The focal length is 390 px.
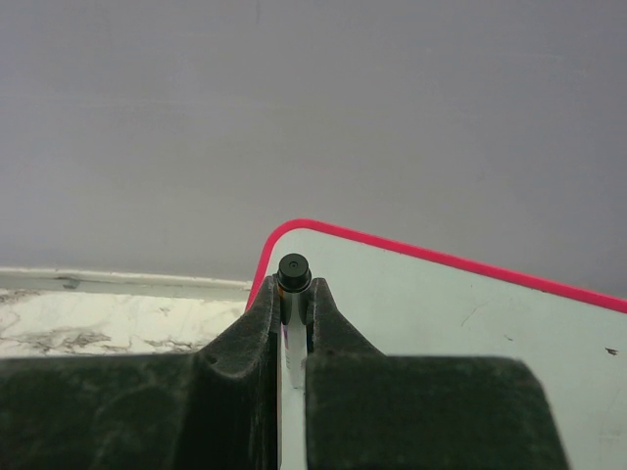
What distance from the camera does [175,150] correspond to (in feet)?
1.400

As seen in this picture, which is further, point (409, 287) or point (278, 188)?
point (278, 188)

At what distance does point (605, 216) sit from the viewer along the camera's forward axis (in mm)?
451

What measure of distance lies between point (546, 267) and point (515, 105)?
0.234 m

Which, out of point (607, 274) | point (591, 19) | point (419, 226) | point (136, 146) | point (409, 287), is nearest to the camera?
point (409, 287)

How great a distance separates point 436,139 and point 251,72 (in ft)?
0.663

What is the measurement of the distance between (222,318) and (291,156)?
8.47 inches

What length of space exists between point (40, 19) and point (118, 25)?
2.81 inches

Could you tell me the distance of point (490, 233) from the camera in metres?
0.473

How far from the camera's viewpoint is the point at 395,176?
1.423 feet

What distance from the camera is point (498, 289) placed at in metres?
0.189

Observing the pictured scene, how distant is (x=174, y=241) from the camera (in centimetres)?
50.3

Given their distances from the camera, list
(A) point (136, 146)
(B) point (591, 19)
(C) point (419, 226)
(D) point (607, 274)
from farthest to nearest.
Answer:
(D) point (607, 274), (C) point (419, 226), (A) point (136, 146), (B) point (591, 19)

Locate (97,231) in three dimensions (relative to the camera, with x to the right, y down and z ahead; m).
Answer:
(-0.287, -0.008, 0.499)

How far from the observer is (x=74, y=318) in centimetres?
46.5

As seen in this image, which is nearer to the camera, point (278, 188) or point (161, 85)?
point (161, 85)

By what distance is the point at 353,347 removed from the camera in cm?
8.2

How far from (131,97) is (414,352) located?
37.3 cm

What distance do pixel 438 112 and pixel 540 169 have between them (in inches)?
5.41

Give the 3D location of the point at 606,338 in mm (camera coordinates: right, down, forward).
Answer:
(132, 46, 172)

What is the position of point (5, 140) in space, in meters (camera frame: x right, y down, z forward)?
(-0.350, -0.110, 0.427)

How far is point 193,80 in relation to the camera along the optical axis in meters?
0.381

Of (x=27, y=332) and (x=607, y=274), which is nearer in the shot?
(x=27, y=332)
